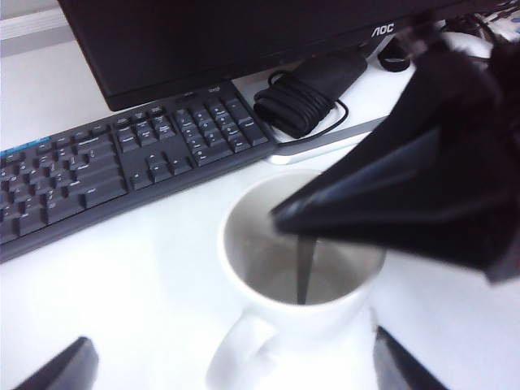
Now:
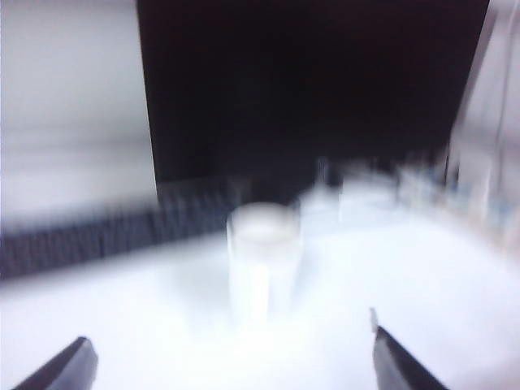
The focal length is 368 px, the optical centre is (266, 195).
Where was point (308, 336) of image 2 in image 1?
hidden
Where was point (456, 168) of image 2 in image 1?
out of view
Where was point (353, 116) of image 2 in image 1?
out of view
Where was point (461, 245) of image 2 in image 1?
out of view
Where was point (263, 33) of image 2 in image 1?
out of view
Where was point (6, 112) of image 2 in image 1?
out of view
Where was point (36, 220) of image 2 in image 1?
out of view
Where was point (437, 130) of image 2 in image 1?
out of view
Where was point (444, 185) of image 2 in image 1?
out of view
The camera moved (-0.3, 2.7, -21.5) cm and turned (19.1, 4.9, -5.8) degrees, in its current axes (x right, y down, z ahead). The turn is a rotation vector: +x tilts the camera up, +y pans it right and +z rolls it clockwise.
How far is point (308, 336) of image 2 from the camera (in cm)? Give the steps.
Match in image 1: hidden, so can't triangulate
Depth by eye ≈ 42.9 cm
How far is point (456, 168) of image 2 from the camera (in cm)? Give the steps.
Match in image 1: out of view, so can't triangulate
Depth by eye ≈ 91.5 cm
